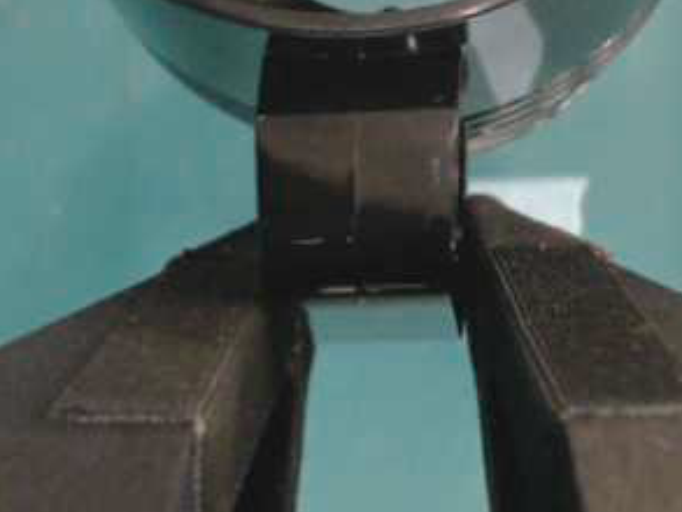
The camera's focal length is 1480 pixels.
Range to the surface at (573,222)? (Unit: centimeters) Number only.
23.9

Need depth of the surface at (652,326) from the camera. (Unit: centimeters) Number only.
10.7

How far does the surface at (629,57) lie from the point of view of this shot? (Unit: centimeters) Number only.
24.0

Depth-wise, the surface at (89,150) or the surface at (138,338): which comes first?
surface at (138,338)

